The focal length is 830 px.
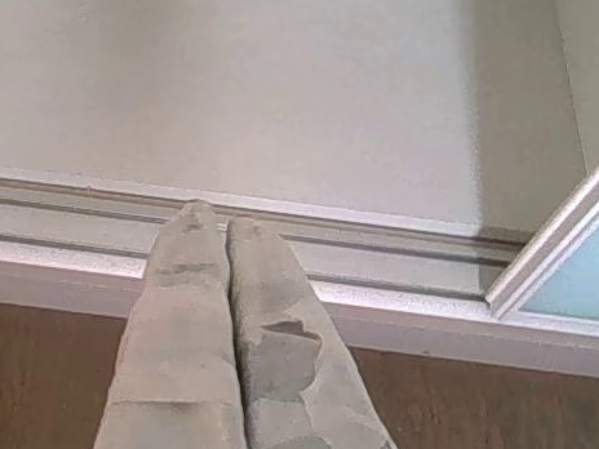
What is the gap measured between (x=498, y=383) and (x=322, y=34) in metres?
0.400

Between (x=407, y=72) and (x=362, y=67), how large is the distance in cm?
4.7

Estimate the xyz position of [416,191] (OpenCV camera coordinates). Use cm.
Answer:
(10.6, -3.0, 82.8)

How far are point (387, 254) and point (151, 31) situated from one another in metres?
0.340

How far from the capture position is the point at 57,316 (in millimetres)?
766

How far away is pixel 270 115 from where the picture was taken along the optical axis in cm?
84.6

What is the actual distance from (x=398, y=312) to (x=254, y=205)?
0.162 metres

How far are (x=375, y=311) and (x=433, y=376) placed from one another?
10.0cm

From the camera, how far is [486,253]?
2.696 feet

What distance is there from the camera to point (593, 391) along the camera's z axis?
85.4cm

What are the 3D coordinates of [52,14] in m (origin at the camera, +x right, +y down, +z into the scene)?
(-0.264, -0.224, 0.867)

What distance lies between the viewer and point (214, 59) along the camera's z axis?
34.24 inches

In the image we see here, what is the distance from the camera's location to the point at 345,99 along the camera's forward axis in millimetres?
872

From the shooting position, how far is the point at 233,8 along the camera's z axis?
91.3cm

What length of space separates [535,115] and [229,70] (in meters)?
0.312

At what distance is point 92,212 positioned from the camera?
0.755 metres

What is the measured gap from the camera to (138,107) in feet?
2.695

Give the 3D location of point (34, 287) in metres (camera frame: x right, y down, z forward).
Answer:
(-0.248, 0.058, 0.744)
